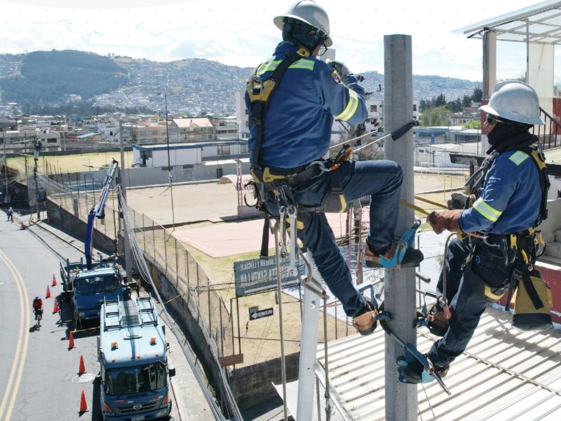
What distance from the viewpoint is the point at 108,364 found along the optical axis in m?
17.1

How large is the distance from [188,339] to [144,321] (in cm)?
524

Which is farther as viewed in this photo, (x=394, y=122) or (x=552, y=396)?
(x=552, y=396)

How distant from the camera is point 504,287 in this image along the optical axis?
4.40m

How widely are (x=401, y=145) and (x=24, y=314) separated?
1122 inches

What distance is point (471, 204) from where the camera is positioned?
4887mm

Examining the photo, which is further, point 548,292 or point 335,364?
point 335,364

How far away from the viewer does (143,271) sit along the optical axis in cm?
3260

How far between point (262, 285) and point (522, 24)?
1323 centimetres

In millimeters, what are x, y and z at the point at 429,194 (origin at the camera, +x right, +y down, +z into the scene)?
(13371, -1458, 53298)

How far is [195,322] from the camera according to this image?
23376mm

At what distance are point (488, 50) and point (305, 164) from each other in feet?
44.2

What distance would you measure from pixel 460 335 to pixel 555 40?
15798mm

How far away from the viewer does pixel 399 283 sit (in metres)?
4.08

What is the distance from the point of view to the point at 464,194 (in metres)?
5.04

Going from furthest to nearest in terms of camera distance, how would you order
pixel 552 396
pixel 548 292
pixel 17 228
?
pixel 17 228 > pixel 552 396 > pixel 548 292

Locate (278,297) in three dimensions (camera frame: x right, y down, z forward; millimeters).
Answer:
(-11, 562, 3871)

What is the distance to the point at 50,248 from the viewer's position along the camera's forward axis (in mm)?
45344

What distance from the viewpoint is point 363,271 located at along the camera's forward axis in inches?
1022

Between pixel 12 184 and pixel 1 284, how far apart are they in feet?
139

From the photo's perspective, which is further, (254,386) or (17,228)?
(17,228)

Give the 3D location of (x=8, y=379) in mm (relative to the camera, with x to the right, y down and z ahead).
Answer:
(-9387, 5837, 20986)

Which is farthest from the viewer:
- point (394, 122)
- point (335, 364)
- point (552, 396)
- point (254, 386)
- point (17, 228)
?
point (17, 228)
